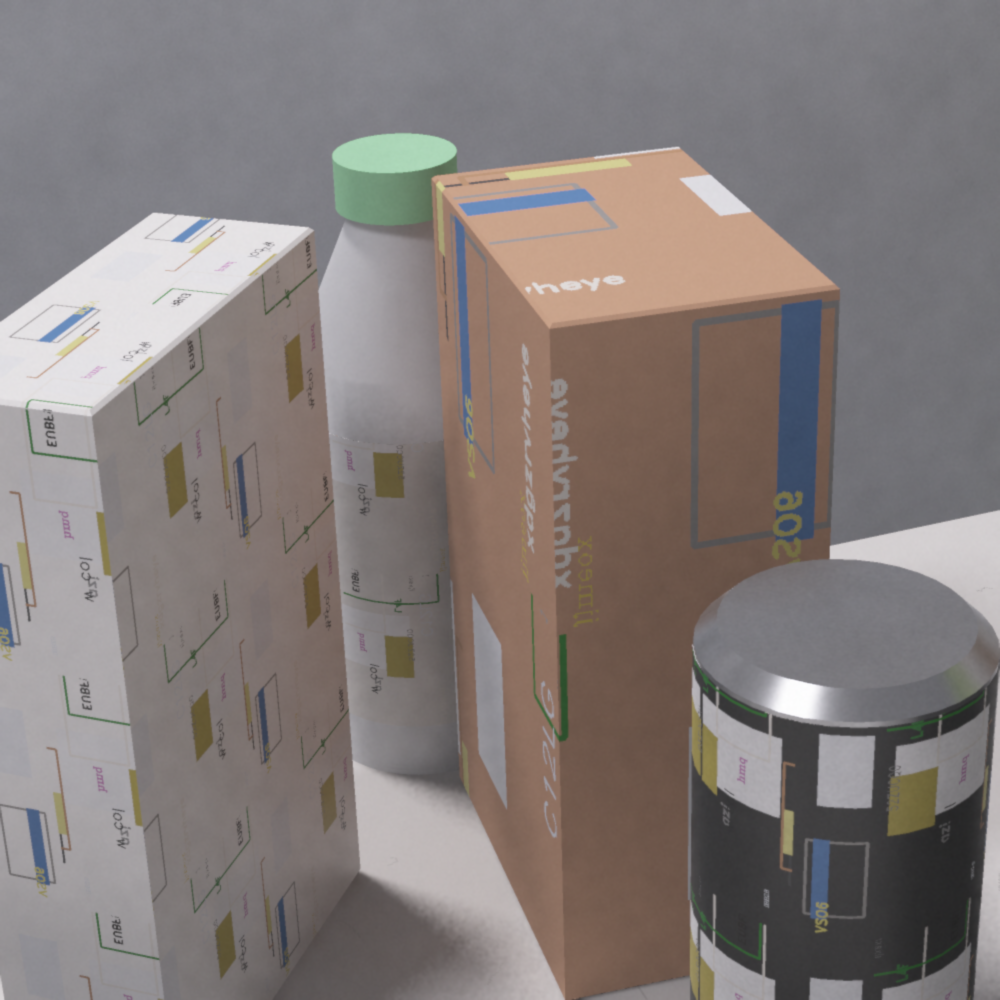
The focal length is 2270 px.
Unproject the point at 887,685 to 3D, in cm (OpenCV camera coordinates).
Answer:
(6.4, 3.1, 37.4)

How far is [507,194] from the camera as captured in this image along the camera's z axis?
504mm

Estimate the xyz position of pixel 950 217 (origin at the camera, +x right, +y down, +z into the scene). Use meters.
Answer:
(0.216, -0.135, 1.086)

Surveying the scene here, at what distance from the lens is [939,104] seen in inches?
41.62

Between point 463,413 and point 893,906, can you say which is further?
point 463,413

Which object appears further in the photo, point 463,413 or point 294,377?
point 463,413

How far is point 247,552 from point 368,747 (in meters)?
0.14

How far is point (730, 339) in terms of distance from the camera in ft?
1.47

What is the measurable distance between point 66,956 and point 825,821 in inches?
6.69

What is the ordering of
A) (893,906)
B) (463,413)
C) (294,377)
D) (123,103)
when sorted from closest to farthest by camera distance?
(893,906) → (294,377) → (463,413) → (123,103)

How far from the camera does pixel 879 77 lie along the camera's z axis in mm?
1040

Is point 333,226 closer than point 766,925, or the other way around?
point 766,925

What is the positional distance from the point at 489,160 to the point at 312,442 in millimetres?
513

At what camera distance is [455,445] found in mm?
536

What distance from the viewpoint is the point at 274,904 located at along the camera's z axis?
50.8cm

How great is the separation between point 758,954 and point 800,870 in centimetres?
2.2

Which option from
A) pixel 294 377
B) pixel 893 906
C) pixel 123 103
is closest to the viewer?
pixel 893 906

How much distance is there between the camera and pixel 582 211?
0.49 m

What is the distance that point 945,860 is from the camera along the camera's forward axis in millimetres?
391

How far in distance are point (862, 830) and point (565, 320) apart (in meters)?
0.12

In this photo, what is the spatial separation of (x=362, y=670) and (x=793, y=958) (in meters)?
0.21

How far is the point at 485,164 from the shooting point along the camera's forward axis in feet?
3.25

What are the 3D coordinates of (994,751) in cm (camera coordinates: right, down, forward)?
(13.0, 6.6, 59.6)
